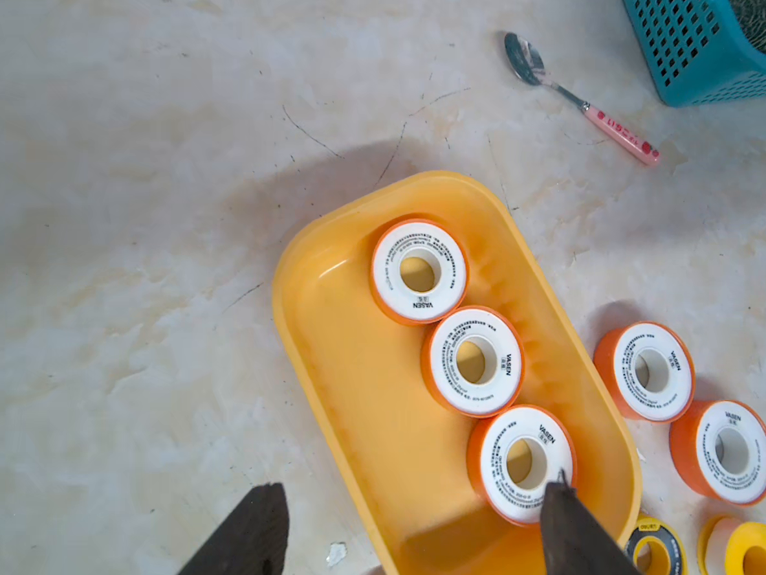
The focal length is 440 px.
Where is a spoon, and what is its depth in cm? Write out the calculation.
Position in the image: (521, 52)
Endpoints: (504, 43), (649, 165)
Apparent size = √((649 − 504)² + (165 − 43)²) = 189 px
True size ≈ 16.8 cm
Distance from the camera = focal length × true size ÷ apparent size = 440 × 16.8 ÷ 189 = 39.1 cm
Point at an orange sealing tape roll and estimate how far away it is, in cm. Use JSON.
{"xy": [418, 271], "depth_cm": 32.5}
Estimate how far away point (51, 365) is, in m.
0.268
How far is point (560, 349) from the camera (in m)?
0.285
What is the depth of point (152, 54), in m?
0.330
